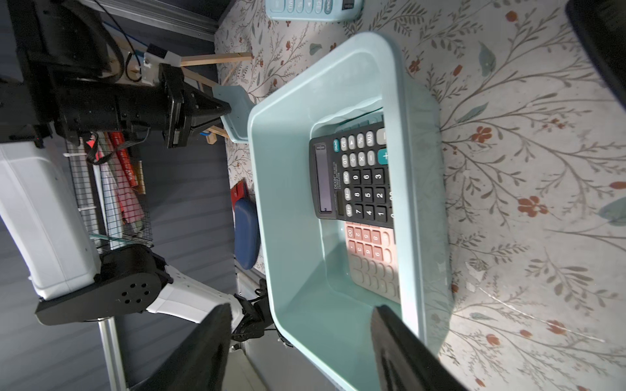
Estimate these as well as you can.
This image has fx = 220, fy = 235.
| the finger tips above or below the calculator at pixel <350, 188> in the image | below |
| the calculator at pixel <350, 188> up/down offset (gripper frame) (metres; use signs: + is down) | 0.04 |
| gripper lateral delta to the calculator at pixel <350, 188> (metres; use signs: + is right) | 0.06 |
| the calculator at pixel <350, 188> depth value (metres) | 0.30 |
